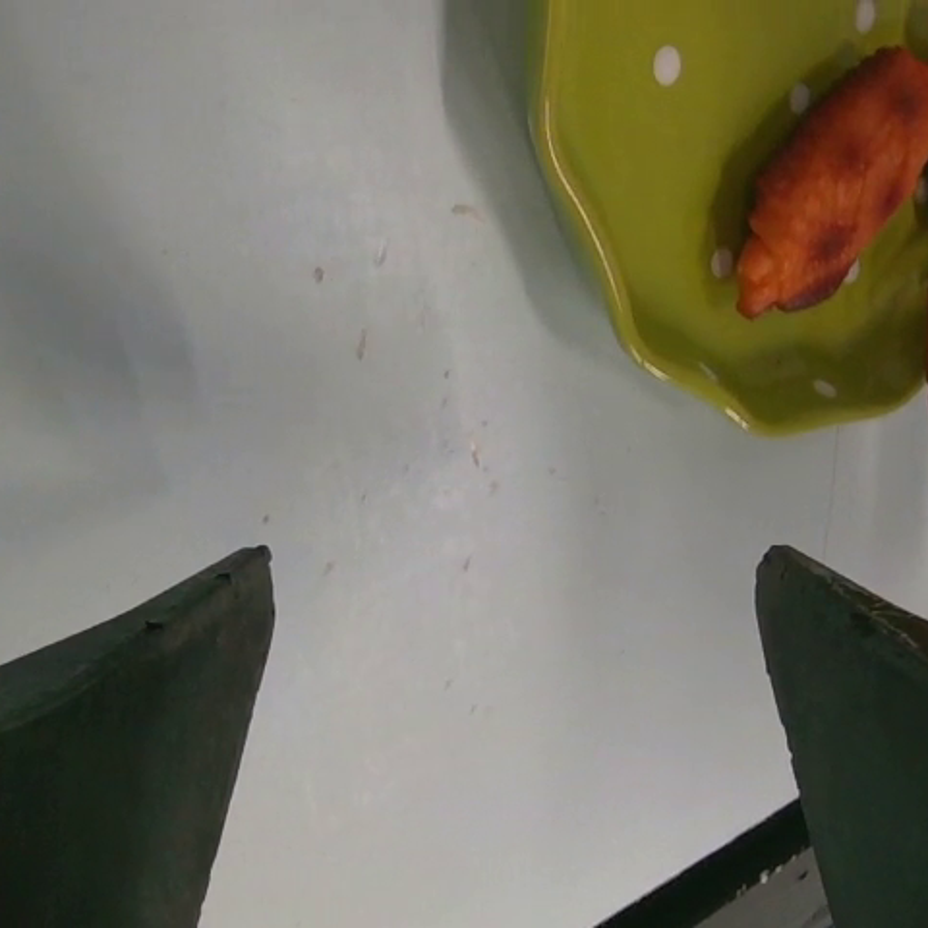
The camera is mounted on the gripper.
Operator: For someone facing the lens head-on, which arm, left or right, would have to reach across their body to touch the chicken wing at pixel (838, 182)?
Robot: Right.
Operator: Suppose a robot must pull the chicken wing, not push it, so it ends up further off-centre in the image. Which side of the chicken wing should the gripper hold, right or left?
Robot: Right.
